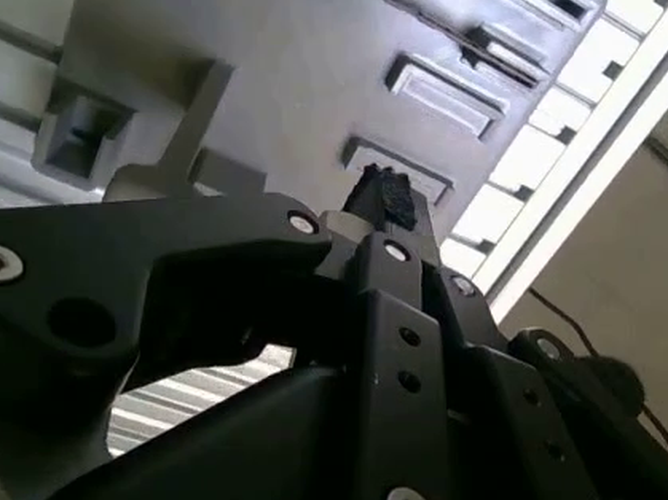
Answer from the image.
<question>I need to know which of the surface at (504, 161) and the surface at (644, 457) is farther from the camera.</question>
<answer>The surface at (504, 161)</answer>
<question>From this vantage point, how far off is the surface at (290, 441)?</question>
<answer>7.5 centimeters</answer>
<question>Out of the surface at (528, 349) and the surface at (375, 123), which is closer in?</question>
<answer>The surface at (528, 349)</answer>
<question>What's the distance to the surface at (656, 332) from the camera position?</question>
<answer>142.5 centimeters</answer>
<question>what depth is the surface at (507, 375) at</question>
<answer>9.3 centimeters</answer>
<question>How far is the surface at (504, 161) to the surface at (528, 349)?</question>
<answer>24.4 centimeters</answer>
